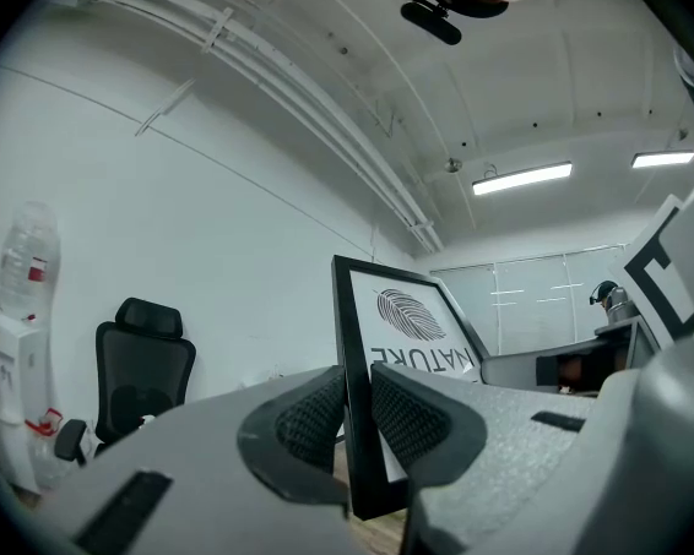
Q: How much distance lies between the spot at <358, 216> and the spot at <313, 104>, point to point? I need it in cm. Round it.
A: I get 136 cm.
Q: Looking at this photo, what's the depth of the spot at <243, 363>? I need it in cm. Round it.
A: Looks like 110 cm.
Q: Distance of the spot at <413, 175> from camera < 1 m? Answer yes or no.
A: no
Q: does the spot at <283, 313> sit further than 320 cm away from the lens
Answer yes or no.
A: no
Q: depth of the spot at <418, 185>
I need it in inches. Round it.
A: Its depth is about 96 in.
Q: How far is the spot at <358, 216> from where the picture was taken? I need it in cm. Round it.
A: Looks like 230 cm.
